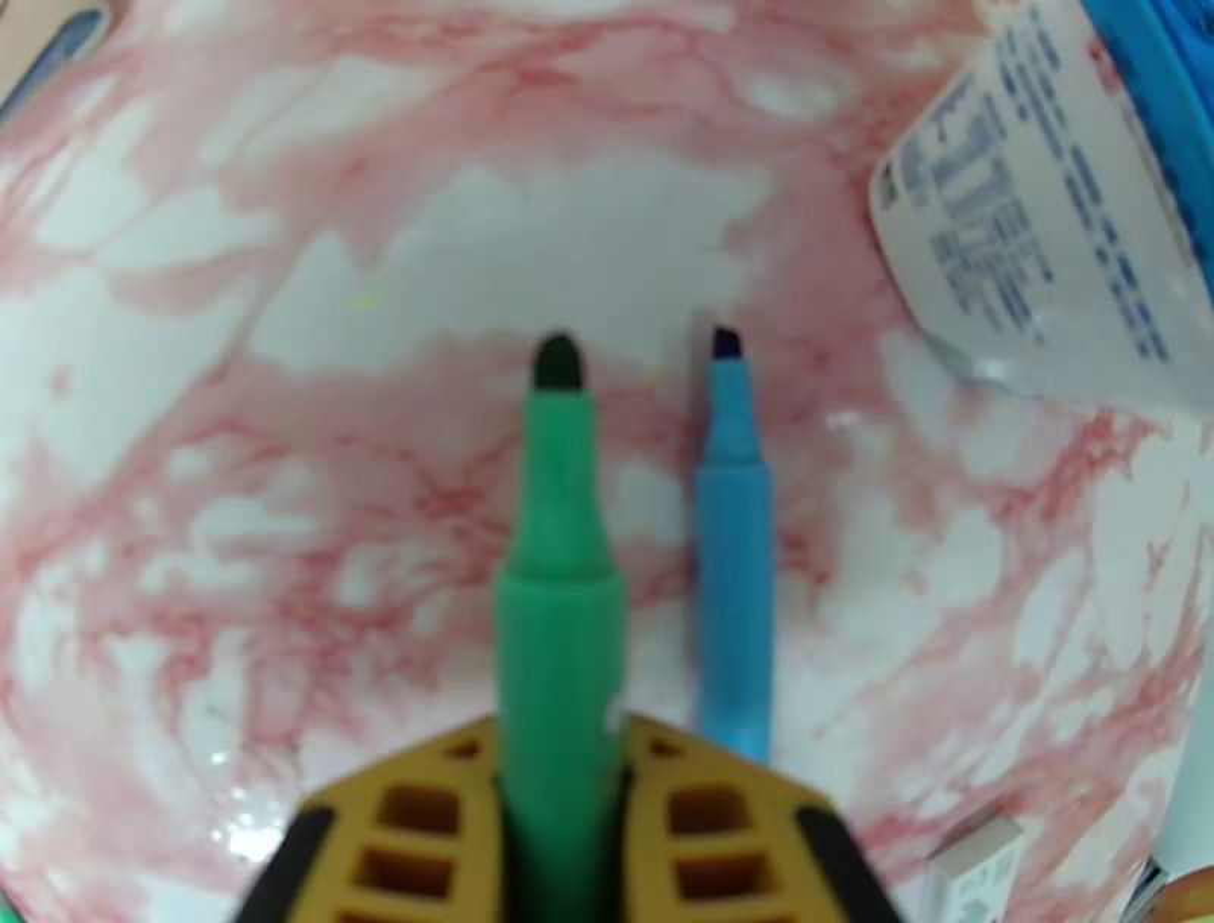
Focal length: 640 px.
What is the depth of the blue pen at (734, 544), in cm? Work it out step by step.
Real size: about 1.5 cm
Edges: (696, 545), (775, 543)
Apparent size = sqrt((775 - 696)^2 + (545 - 543)^2) = 79 px
Depth = focal length * real size / apparent size = 640 * 1.5 / 79 = 12.2 cm
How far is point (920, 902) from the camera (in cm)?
13.2
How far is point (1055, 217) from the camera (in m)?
0.068
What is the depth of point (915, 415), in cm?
12.9
